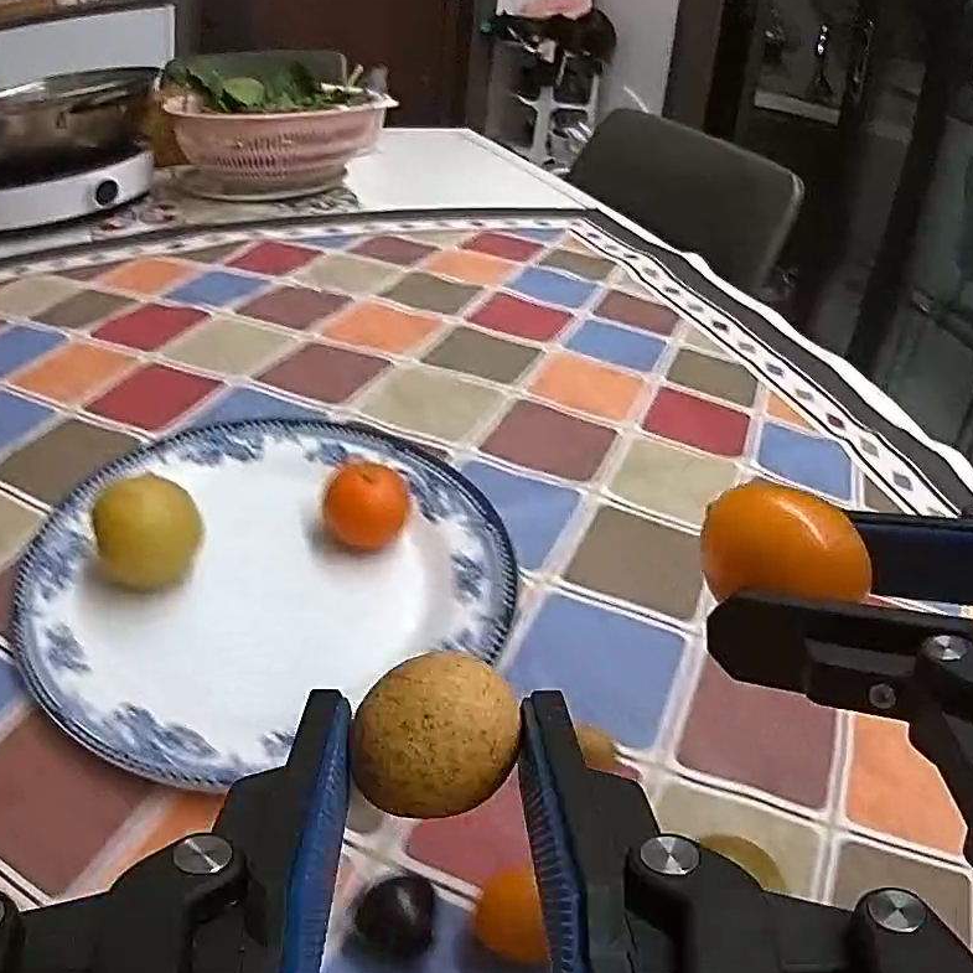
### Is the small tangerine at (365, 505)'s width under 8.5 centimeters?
Yep.

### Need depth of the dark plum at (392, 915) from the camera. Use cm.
Depth: 19.7 centimeters.

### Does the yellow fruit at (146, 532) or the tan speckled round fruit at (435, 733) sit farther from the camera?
The yellow fruit lies farther out.

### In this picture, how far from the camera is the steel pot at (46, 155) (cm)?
Looks like 64.2 centimeters.

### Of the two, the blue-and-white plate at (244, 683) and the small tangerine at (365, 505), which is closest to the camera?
It's the blue-and-white plate.

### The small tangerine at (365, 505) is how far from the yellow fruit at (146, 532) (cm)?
Roughly 9.4 centimeters in a straight line.

